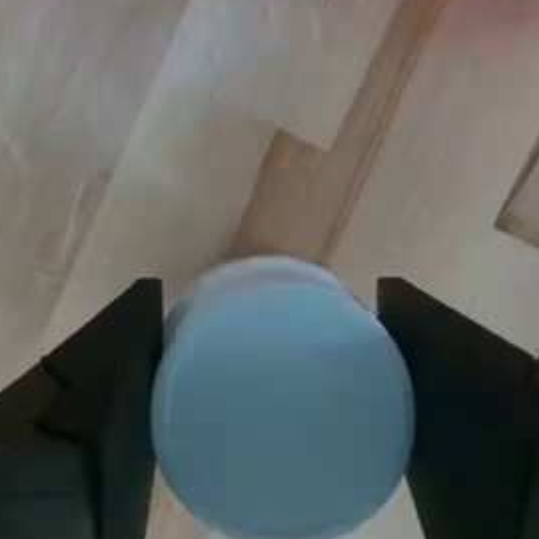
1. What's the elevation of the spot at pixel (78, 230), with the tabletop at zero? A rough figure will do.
0 centimetres
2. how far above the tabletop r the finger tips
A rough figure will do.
5 centimetres
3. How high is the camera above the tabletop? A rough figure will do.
15 centimetres
